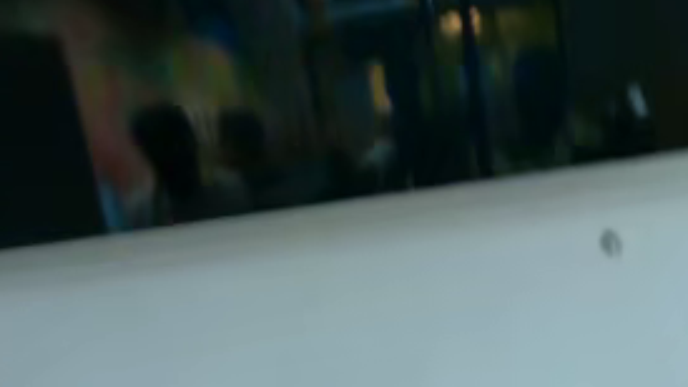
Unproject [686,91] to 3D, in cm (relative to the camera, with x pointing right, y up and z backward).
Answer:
(26.7, 8.0, -60.1)

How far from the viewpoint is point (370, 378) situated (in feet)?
2.318

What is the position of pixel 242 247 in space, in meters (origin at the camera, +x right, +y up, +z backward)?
(-0.085, -0.047, -0.738)

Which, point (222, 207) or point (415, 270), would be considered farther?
point (222, 207)

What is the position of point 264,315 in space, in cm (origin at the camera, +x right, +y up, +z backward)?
(-6.5, -10.6, -73.5)

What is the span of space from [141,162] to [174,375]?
0.636 ft

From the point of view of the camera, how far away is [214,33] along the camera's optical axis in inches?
28.81

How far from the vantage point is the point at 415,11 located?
67.1 cm

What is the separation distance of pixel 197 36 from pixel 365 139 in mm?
175

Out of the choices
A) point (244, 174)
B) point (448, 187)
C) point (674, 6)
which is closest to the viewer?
point (674, 6)

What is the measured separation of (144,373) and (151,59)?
0.926 feet

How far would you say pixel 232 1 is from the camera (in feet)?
2.374

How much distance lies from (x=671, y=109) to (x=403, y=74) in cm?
22.0

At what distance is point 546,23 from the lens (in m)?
0.635

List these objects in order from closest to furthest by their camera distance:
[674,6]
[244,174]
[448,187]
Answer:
[674,6], [448,187], [244,174]

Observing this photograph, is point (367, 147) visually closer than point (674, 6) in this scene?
No

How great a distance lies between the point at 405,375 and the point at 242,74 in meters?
0.294

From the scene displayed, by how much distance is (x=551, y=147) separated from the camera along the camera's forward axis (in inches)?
25.26

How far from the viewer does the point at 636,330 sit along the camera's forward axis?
24.66 inches

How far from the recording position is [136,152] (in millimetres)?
767

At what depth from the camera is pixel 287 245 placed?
0.723 metres

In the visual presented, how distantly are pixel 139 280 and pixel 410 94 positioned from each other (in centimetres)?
30.1
